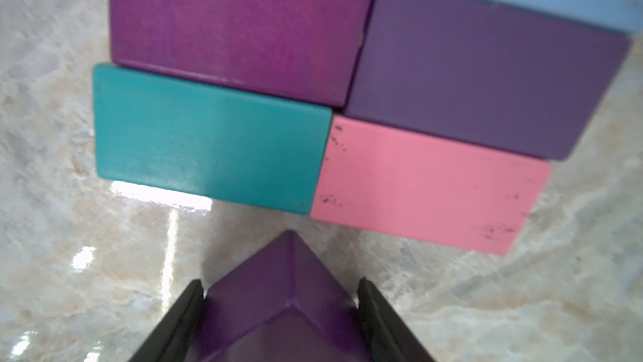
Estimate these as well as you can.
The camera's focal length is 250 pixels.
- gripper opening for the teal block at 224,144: 29 mm.
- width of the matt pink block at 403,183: 29 mm.
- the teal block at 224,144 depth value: 69 mm.
